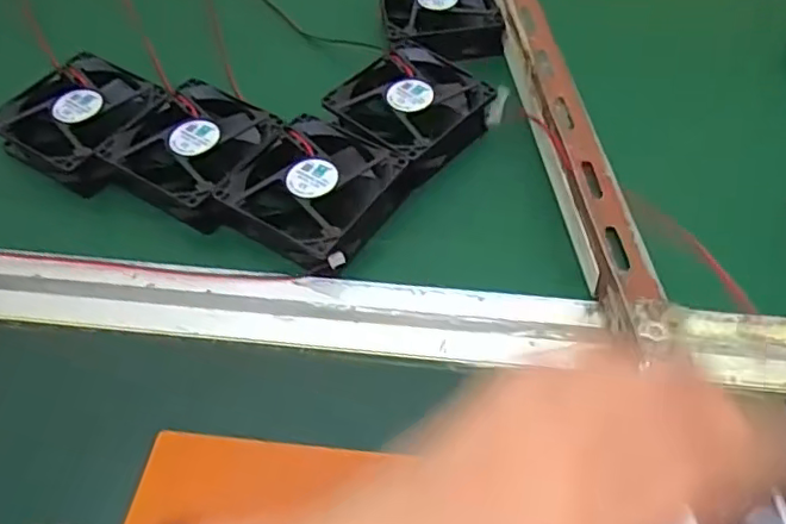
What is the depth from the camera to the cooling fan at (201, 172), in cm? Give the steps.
Edge pixels: (228, 92), (155, 207)
Actual size parallel to the image plane ≈ 8.1 cm
Size in pixels = √((228 - 155)² + (207 - 92)²) = 136 px
Focal length ≈ 670 px
Depth = focal length × actual size / size in pixels = 670 × 8.1 / 136 = 39.9 cm
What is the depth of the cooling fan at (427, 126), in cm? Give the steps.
Edge pixels: (372, 62), (461, 151)
Actual size parallel to the image plane ≈ 7.9 cm
Size in pixels = √((461 - 372)² + (151 - 62)²) = 126 px
Depth = focal length × actual size / size in pixels = 670 × 7.9 / 126 = 42.0 cm
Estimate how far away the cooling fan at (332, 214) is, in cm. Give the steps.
Edge pixels: (254, 157), (378, 229)
Actual size parallel to the image plane ≈ 8.2 cm
Size in pixels = √((378 - 254)² + (229 - 157)²) = 143 px
Depth = focal length × actual size / size in pixels = 670 × 8.2 / 143 = 38.4 cm
